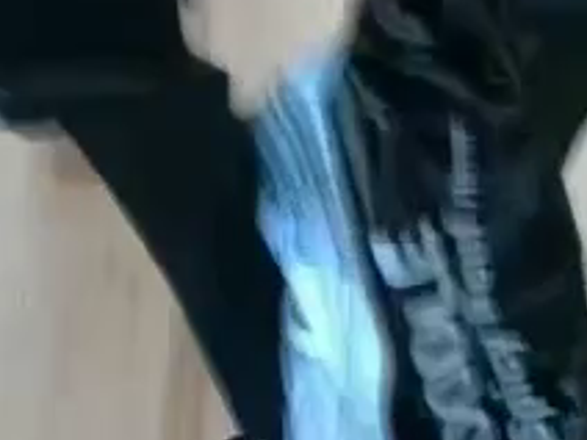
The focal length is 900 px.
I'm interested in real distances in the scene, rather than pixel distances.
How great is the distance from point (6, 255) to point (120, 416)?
0.047m

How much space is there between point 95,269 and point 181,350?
2.9 centimetres

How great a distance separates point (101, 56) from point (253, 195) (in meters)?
0.025

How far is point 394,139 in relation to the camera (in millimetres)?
106

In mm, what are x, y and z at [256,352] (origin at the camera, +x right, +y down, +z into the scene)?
(-5, 19, 125)

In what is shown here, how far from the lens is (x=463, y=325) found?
10.0cm

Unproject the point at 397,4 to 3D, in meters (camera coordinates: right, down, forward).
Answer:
(0.013, -0.026, 0.114)

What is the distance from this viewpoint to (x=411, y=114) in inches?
4.19

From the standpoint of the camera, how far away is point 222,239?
4.83 inches

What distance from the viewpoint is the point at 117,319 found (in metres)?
0.225

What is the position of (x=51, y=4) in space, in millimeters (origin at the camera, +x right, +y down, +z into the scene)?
(-27, -24, 108)

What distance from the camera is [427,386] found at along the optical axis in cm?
10.0

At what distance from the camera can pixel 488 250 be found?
0.102m

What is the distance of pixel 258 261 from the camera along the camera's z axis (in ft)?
0.399

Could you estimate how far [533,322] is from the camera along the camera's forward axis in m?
0.100
